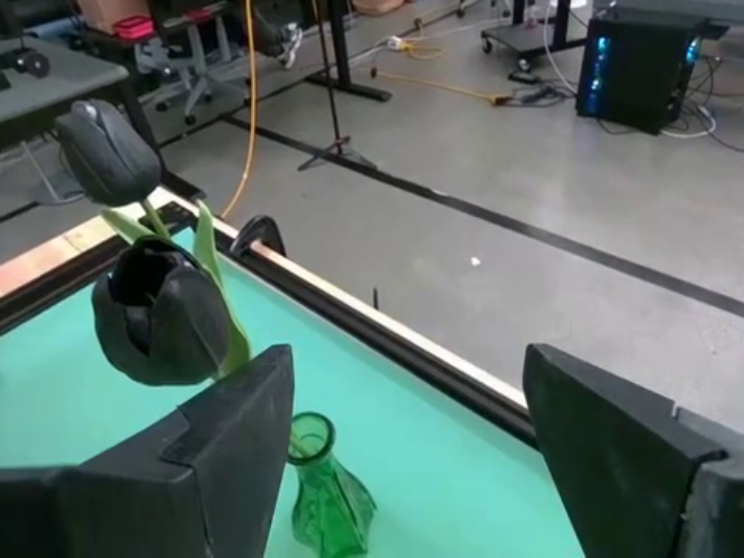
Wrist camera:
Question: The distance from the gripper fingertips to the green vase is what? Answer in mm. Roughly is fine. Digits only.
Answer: 270

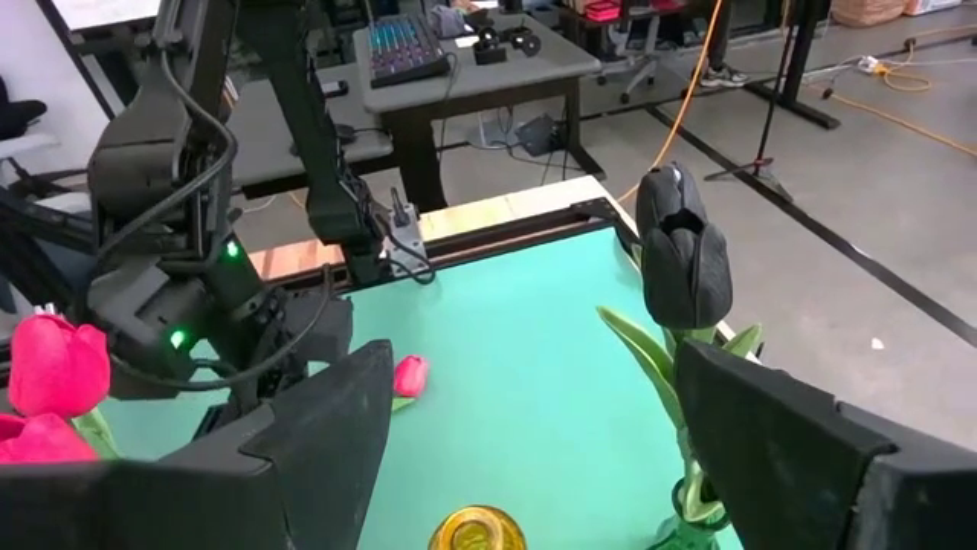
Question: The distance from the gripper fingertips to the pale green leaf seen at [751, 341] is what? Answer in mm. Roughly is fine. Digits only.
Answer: 124

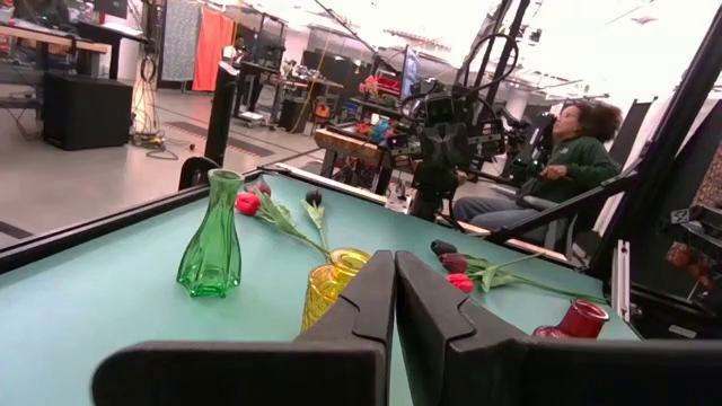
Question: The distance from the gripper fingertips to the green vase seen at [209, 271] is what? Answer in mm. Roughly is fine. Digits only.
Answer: 320

